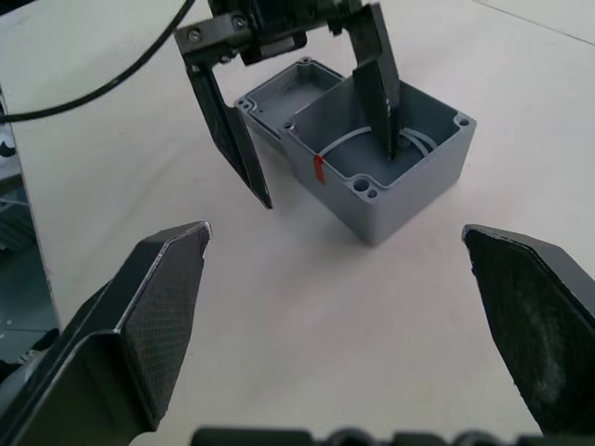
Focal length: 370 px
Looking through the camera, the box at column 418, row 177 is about 18.2 cm away.
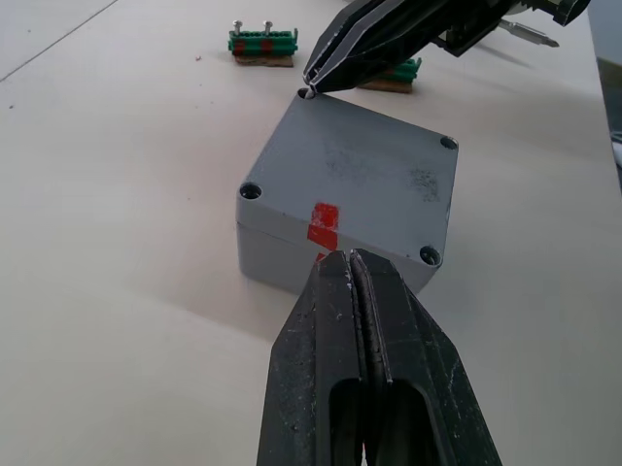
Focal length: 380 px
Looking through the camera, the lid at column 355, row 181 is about 13.2 cm away.
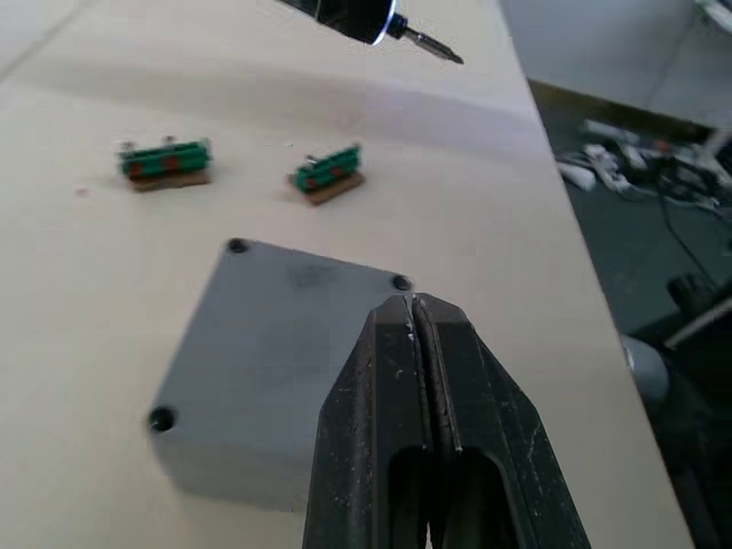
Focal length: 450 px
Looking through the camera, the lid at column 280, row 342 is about 12.9 cm away.
